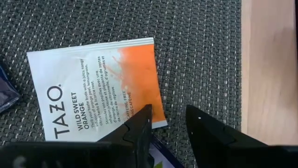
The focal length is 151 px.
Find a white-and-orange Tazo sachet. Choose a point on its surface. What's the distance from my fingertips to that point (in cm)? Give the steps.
Where the fingertips would meet: at (164, 112), depth ≈ 11.0 cm
White-and-orange Tazo sachet: at (98, 88), depth ≈ 10.8 cm
Forward = object depth - fingertip depth = 10.8 - 11.0 = -0.2 cm
Right of the fingertips ≈ -4.8 cm
Down from the fingertips ≈ -1.7 cm
Total distance = sqrt(forward^2 + right^2 + down^2) = sqrt((-0.2)^2 + (-4.8)^2 + (-1.7)^2) = 5.1 cm
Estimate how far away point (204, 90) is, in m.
0.118
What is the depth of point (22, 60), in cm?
10.8
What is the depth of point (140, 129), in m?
0.070
